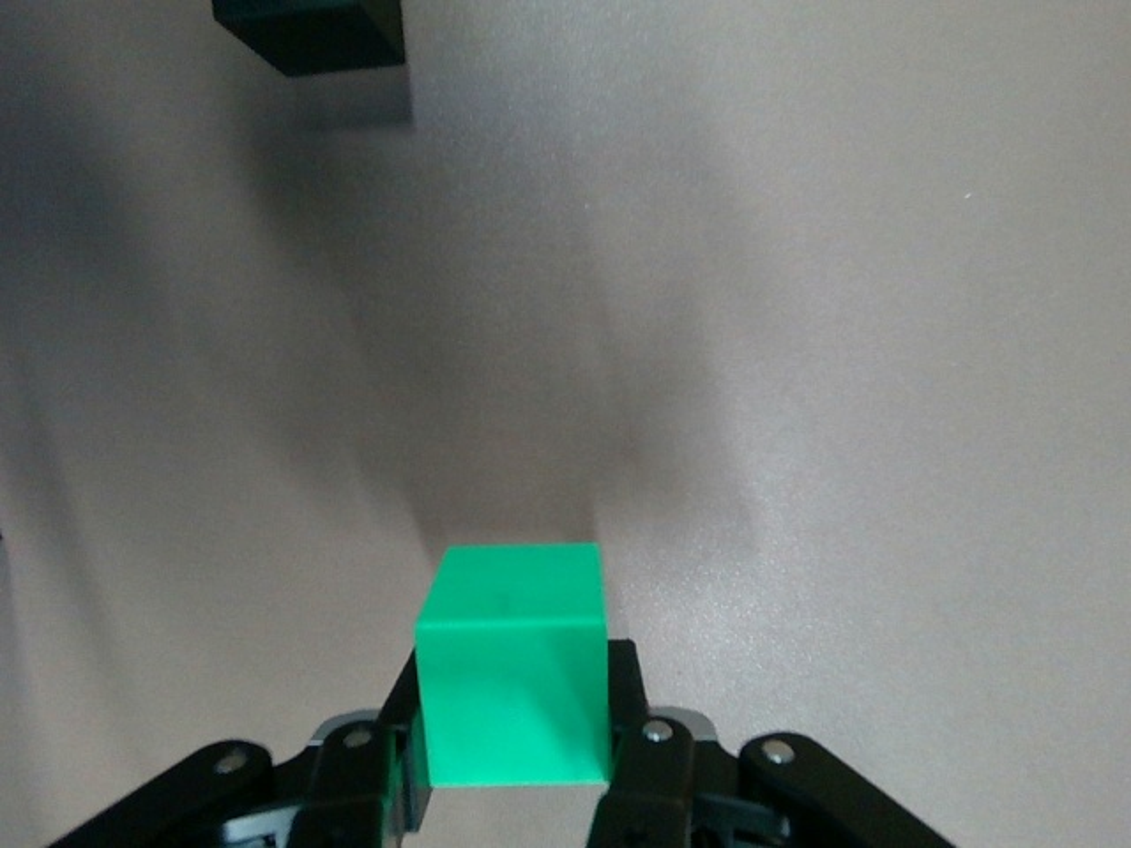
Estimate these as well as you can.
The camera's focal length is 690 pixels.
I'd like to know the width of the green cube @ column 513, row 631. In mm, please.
34
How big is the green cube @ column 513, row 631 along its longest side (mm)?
51
